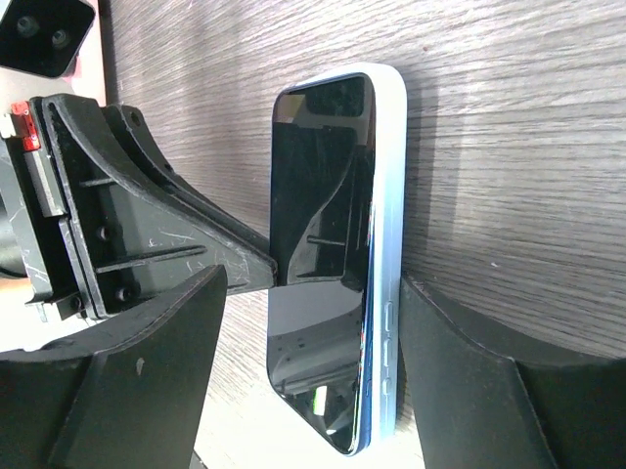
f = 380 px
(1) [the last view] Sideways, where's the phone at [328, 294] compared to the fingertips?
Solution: 0.008 m right
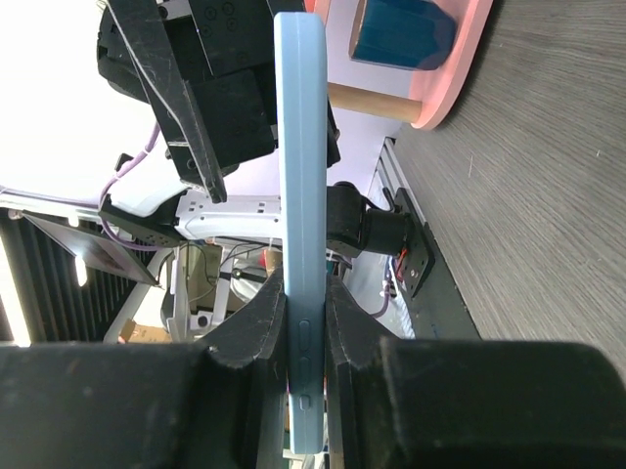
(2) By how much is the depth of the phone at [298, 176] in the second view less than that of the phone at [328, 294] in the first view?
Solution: 0.055 m
